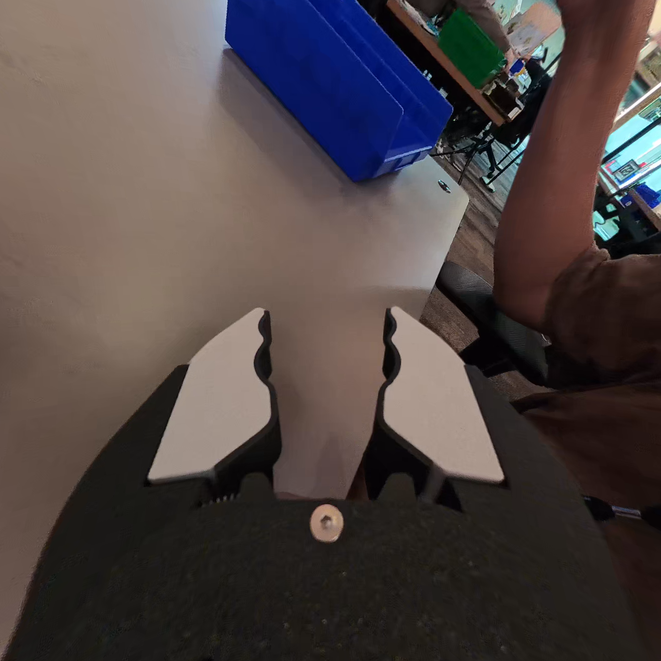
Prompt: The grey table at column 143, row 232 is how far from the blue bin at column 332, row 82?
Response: 28.9cm.

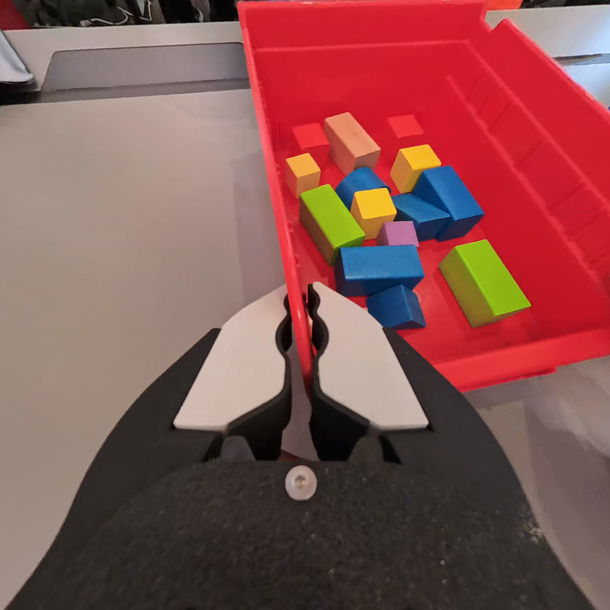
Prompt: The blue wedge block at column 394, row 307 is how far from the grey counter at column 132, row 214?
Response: 25.2cm.

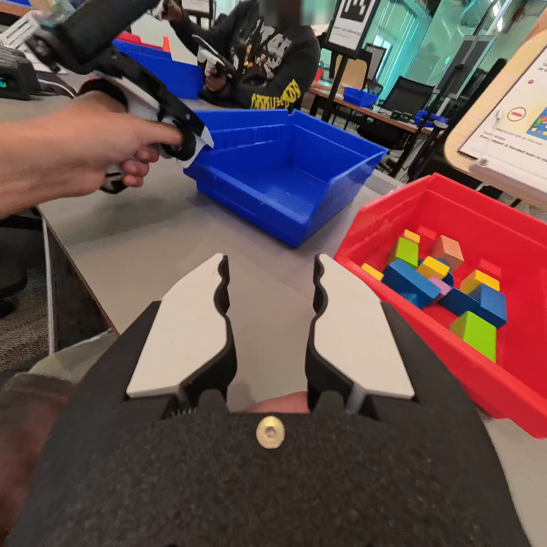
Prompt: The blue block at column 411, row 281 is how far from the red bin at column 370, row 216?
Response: 10.0cm.

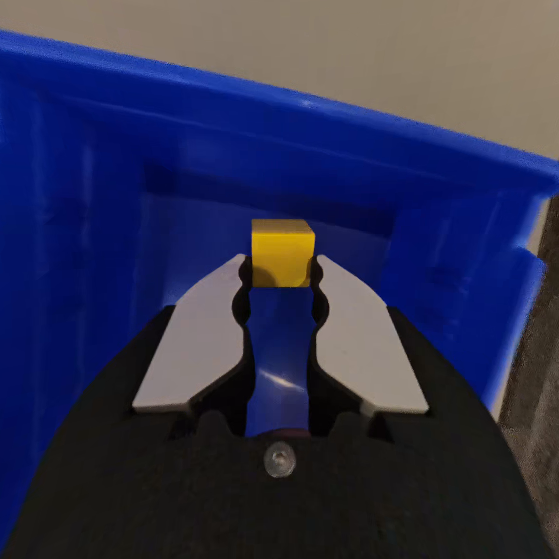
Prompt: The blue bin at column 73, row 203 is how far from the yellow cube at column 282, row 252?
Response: 10.4cm.

